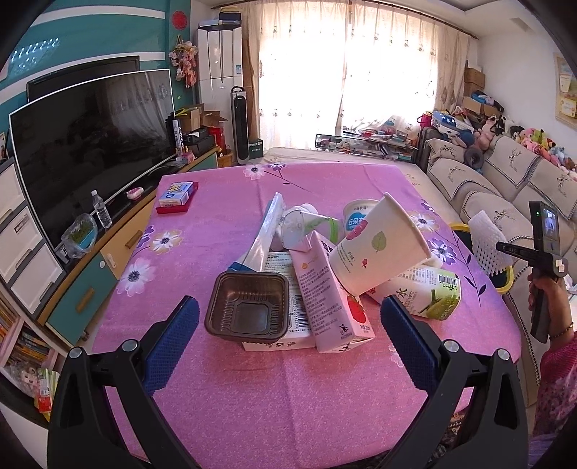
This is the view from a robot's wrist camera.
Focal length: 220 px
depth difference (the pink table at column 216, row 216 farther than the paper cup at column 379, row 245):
8 in
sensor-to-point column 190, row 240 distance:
13 in
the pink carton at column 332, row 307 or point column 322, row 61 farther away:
point column 322, row 61
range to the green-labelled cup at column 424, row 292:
8 in
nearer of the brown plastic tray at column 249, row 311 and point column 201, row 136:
the brown plastic tray at column 249, row 311
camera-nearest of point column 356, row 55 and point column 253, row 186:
point column 253, row 186
